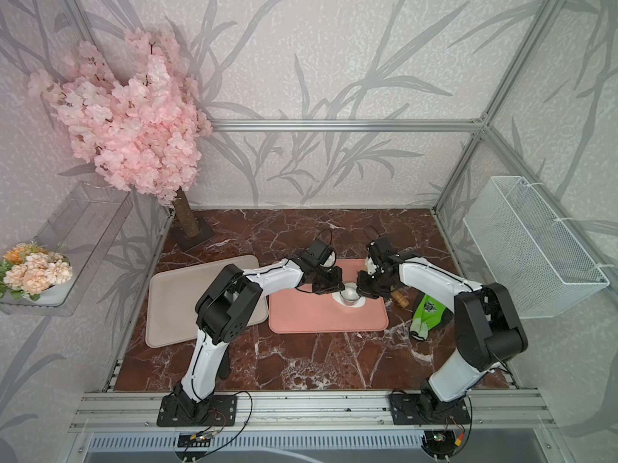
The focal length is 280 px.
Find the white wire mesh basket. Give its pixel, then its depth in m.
(547, 273), 0.609 m
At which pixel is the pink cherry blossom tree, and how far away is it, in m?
(144, 130), 0.700 m
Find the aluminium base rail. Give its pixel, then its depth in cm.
(96, 411), 76.6 cm
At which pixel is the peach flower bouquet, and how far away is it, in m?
(29, 270), 0.503 m
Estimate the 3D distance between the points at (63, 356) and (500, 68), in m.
1.45
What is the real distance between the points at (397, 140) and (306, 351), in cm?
79.4
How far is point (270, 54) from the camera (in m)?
0.82
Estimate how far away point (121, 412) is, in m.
0.77
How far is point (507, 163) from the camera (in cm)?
85.1
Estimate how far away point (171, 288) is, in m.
0.98
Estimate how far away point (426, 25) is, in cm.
76.5
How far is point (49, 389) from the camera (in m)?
0.68
